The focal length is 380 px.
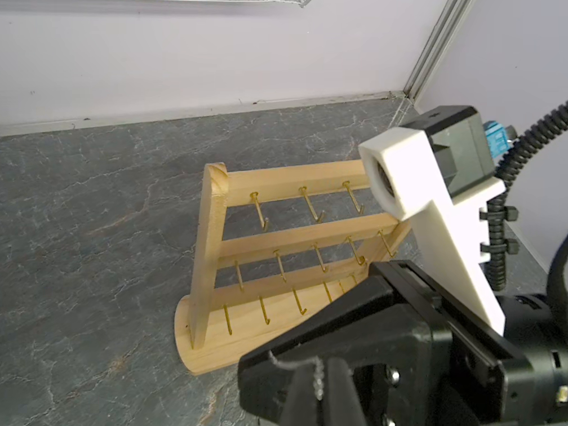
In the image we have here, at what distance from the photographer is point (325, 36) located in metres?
0.718

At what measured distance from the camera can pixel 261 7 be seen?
625 mm

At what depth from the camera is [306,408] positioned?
3.20 inches

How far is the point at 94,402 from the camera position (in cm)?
43.3

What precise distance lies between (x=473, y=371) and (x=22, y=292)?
0.500 m

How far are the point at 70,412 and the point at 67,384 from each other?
26 millimetres

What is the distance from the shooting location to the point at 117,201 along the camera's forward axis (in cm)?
56.9

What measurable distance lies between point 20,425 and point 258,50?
0.586m

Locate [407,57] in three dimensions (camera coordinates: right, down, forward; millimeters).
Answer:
(297, -350, 855)

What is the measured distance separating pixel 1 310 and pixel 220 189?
0.355m

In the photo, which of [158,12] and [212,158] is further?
[212,158]

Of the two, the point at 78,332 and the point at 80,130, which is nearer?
the point at 78,332

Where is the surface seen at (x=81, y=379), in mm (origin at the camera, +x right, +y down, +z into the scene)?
(-213, 162, 442)

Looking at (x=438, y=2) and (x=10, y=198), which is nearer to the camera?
(x=10, y=198)

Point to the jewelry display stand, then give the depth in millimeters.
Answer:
[279, 236], 369 millimeters

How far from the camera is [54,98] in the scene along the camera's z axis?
0.614m

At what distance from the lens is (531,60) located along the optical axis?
2.203 feet

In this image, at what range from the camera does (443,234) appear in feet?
0.495
